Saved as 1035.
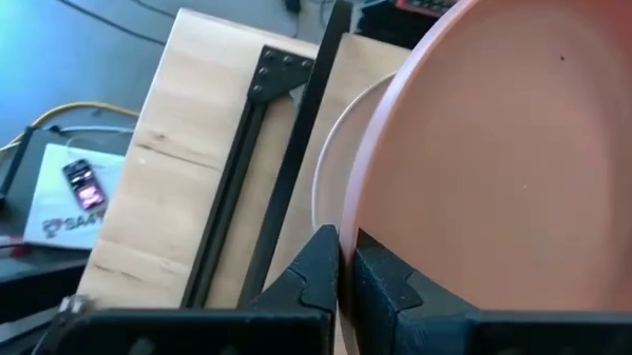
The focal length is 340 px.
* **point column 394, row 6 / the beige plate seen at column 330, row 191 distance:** 82.9 centimetres.
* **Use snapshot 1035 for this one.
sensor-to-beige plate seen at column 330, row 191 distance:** 22.5 centimetres.
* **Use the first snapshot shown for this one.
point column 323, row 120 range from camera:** 23.2 centimetres.
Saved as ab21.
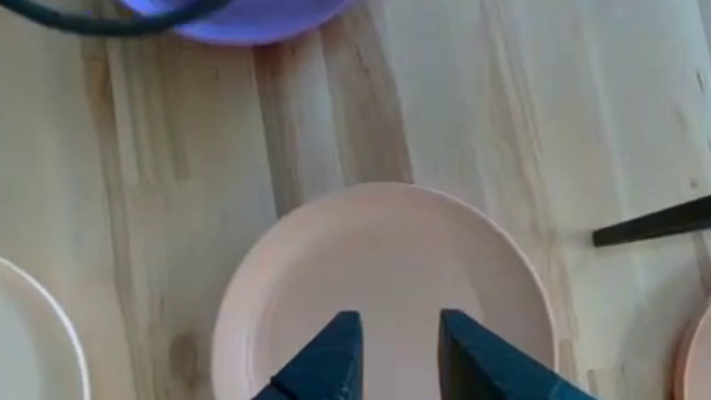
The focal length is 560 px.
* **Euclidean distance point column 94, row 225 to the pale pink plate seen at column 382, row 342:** 18.6 centimetres.
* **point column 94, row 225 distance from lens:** 33.0 centimetres.
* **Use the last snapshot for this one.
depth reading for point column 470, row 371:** 8.2 centimetres.
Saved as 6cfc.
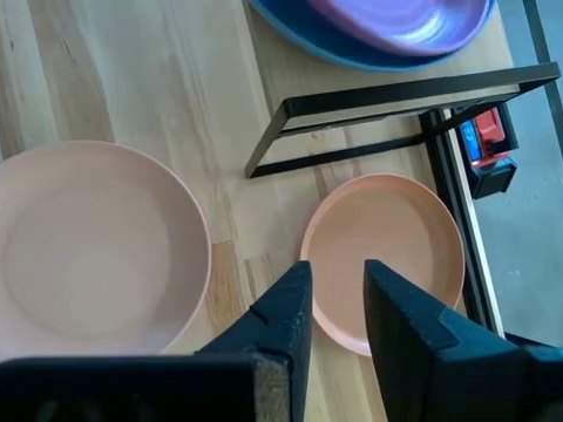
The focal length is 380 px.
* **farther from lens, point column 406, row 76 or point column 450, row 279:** Point column 450, row 279.
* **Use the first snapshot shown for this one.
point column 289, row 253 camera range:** 22.2 centimetres.
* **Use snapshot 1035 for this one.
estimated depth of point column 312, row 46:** 37.8 centimetres.
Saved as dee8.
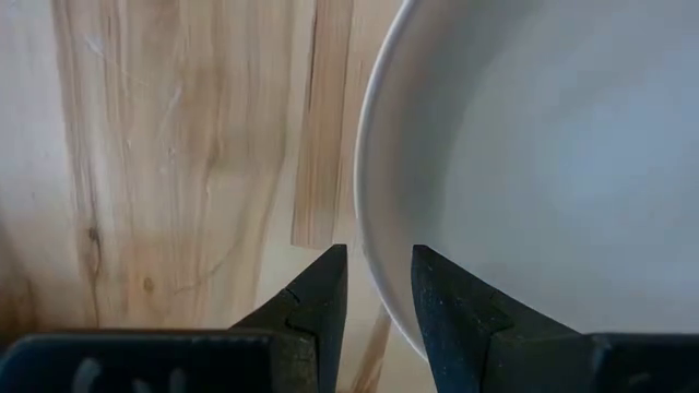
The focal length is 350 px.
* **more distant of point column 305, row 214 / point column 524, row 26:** Point column 305, row 214.
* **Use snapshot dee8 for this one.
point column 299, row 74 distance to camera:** 12.0 centimetres.
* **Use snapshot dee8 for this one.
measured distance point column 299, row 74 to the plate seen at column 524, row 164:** 8.4 centimetres.
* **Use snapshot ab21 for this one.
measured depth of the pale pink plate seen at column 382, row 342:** 33.5 centimetres.
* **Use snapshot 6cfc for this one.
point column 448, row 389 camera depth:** 5.6 centimetres.
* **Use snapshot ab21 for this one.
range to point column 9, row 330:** 31.1 centimetres.
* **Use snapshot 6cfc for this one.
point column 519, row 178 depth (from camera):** 150.2 centimetres.
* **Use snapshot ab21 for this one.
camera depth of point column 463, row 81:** 37.3 centimetres.
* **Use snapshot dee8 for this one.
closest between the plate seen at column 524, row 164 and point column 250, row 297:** The plate seen at column 524, row 164.
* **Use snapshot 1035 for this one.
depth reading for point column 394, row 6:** 89.1 centimetres.
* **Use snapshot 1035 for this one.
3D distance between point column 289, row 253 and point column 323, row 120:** 9.1 centimetres.
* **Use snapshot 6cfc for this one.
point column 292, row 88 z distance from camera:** 23.8 centimetres.
